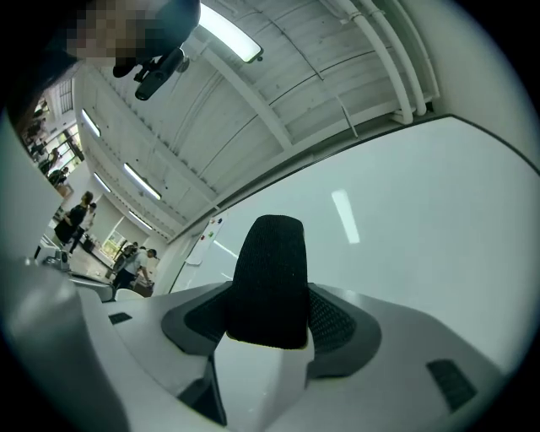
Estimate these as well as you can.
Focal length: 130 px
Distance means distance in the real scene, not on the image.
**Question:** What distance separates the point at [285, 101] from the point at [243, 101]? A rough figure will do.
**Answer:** 48 cm

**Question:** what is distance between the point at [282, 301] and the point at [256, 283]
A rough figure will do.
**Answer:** 2 cm

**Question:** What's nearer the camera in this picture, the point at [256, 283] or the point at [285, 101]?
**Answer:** The point at [256, 283]

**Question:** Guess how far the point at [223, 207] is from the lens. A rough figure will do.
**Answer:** 219 cm

